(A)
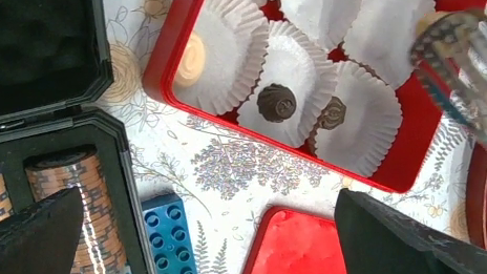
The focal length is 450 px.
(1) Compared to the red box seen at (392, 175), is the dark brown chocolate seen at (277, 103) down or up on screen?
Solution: Up.
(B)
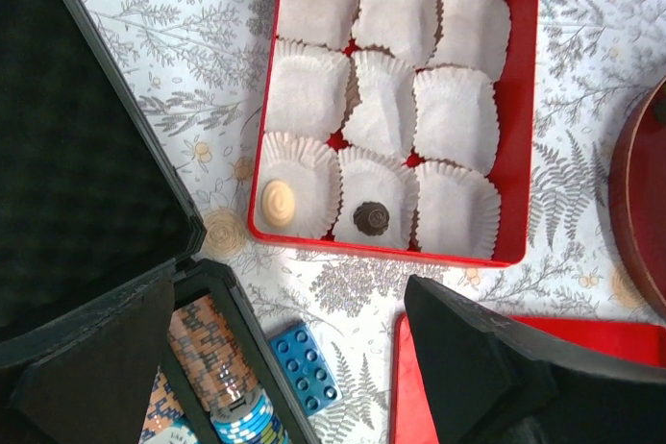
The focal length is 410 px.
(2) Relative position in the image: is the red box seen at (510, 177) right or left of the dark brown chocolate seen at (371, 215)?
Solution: Right.
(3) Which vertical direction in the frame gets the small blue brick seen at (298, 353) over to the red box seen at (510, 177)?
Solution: Up.
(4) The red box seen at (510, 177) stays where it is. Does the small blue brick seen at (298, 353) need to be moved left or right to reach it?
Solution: Right.
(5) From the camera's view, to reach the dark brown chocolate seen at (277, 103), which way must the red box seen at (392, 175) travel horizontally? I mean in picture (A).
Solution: Left.
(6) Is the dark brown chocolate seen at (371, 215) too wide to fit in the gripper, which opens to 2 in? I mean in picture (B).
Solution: No.
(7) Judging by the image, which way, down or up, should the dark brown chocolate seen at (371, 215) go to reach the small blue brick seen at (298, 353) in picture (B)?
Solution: Down.
